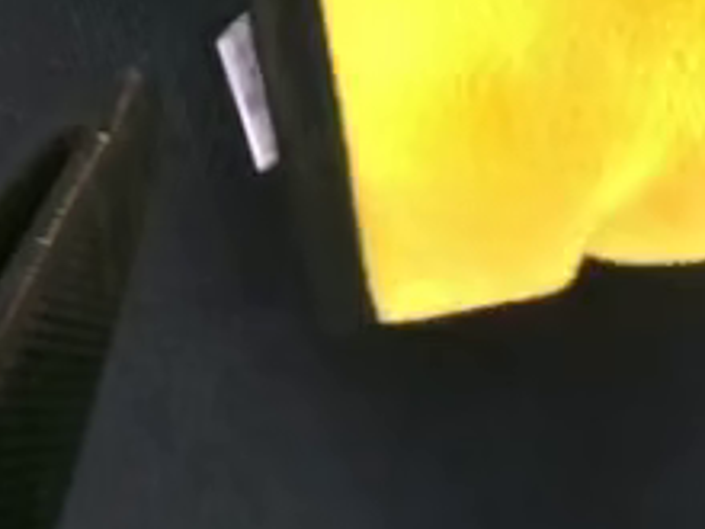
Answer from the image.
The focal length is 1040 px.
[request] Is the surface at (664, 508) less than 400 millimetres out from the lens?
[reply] Yep.
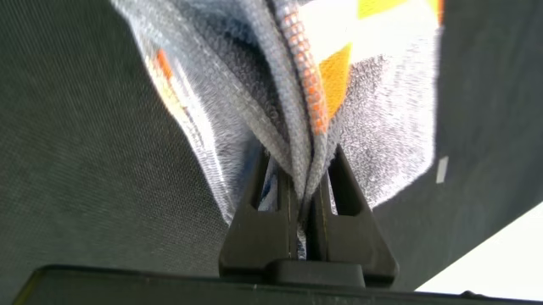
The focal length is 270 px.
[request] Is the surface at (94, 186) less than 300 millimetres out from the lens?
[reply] Yep.
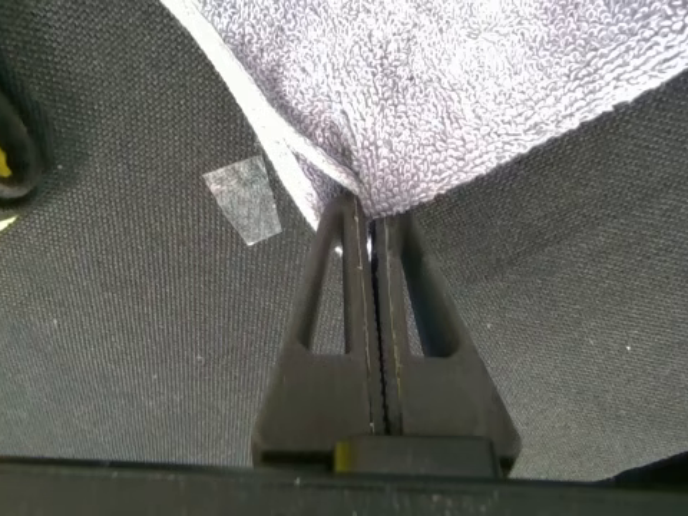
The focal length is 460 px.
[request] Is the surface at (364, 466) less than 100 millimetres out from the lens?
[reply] Yep.
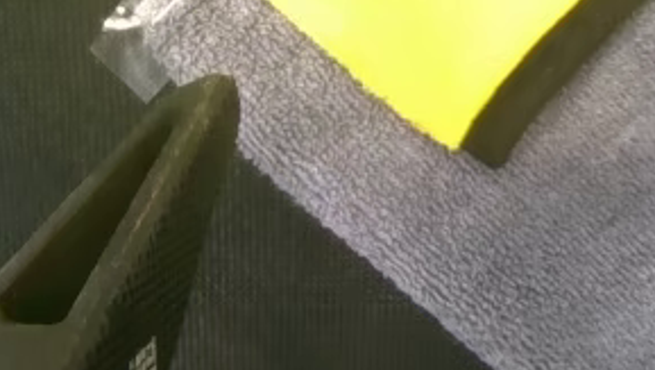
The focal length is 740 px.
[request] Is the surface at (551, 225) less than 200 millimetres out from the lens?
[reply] Yep.
